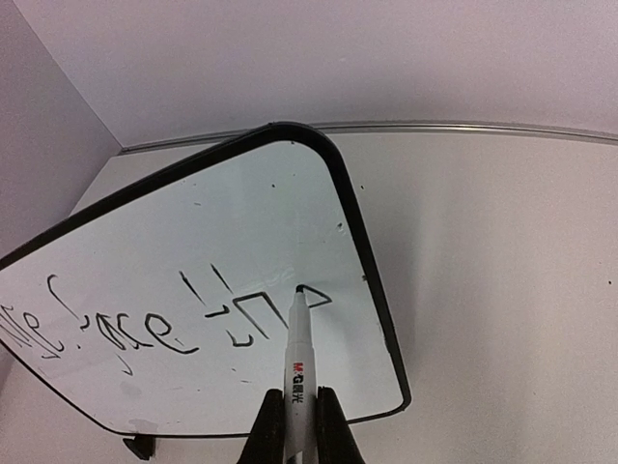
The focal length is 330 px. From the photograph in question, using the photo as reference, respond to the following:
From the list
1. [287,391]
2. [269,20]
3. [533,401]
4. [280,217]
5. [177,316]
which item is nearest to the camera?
[287,391]

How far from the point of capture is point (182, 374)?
18.3 centimetres

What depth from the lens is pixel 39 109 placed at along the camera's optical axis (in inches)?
21.13

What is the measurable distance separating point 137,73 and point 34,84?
0.27 metres

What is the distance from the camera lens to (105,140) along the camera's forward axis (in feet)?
2.34

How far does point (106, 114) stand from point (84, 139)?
0.08 metres

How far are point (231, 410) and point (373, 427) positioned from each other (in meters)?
0.11

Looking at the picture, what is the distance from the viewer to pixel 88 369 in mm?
192

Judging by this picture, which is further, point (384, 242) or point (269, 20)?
point (269, 20)

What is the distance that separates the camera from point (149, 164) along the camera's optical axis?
60.4 centimetres

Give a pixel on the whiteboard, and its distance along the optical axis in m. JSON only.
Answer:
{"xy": [194, 232], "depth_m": 0.123}

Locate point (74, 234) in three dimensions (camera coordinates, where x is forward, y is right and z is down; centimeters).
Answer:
(12.5, -10.1, 0.1)

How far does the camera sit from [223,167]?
0.11m

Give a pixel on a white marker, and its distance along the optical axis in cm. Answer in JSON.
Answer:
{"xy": [297, 353], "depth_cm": 10.3}

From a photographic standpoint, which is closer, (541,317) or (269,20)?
(541,317)

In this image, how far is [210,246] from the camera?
0.13m

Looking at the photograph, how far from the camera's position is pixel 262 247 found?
12.7cm

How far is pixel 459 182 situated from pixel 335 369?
0.26m

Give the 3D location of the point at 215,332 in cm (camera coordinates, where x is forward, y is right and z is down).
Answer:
(15.7, -4.3, 4.9)
